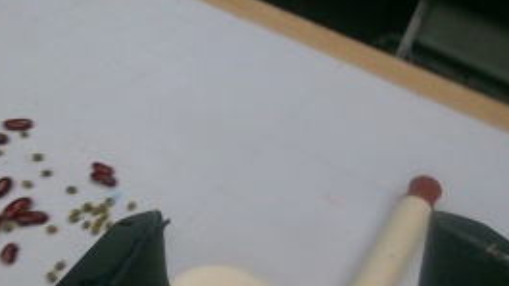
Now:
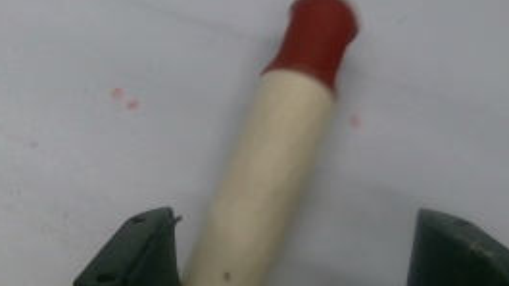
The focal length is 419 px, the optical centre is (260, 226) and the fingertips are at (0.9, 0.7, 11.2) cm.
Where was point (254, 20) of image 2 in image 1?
[389, 185]
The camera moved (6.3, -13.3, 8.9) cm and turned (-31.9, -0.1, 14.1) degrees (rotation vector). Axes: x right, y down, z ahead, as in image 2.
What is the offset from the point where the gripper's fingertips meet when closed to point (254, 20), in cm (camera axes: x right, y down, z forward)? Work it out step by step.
Match in image 1: (389, 185)
Lens distortion: small
Without the rotation = (389, 185) rotated by (31.9, 0.1, -14.1) degrees = (374, -137)
Disparity in y = -137 − 20 = -157 px
Pixels from centre = -137 − 226 = -363 px
Depth = (focal length × move down − pixels from centre × move ahead) / disparity = (419 × (-13.3) − (-363) × 8.9) / (-157) = (-5572.7 − (-3230.7)) / (-157) = -2342 / (-157) = 14.9 cm
Right of the camera = (x − centre x) × depth / focal length = (254 − 260) × 14.9 / 419 = -0.2 cm
Down from the camera = (y − centre y) × depth / focal length = (20 − 226) × 14.9 / 419 = -7.3 cm
From the fingertips = (right, down, depth) − fingertips = (-0.2, -7.3, 14.9) − (0.9, 0.7, 11.2) = (-1.1, -8.0, 3.7) cm
Between the fingers? no
